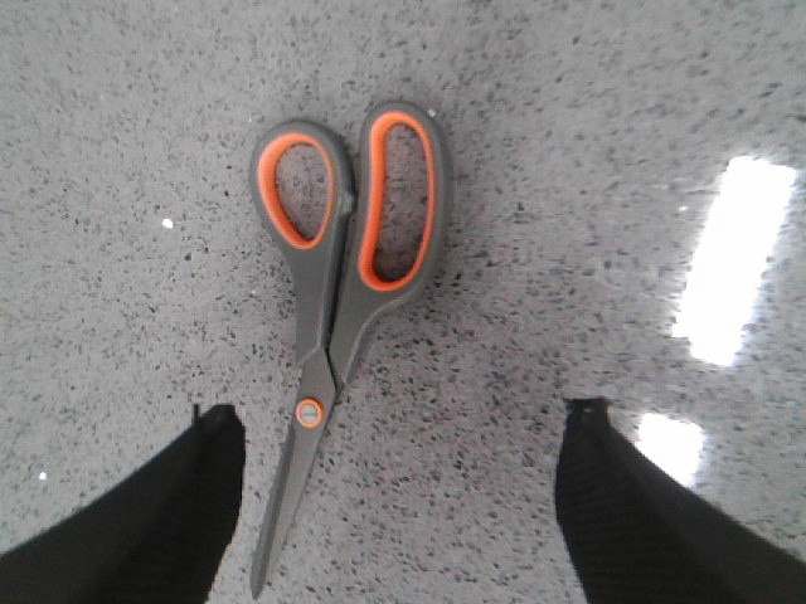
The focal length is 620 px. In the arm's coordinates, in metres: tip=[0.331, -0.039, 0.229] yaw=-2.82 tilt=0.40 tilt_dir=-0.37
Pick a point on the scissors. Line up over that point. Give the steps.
Scissors: pixel (343, 295)
Going straight down, the gripper lands at: (494, 338)
Gap right in the picture ~ -0.055 m
Gap up in the picture ~ 0.013 m
Picture right, in the arm's axes = (cos(yaw), sin(yaw)) = (cos(-2.82), sin(-2.82)) = (-0.949, -0.316)
Picture up, in the arm's axes = (-sin(yaw), cos(yaw)) = (0.316, -0.949)
Move = gap right * picture right + gap up * picture up = -0.055 * (-0.949, -0.316) + 0.013 * (0.316, -0.949) = (0.056, 0.005) m
Goal = tip + move = (0.331, -0.039) + (0.056, 0.005) = (0.387, -0.034) m
Length of the move = sqrt(0.056**2 + 0.005**2) = 0.056 m
Lined up already (within 0.02 m)? 0.056 >= 0.02, so no
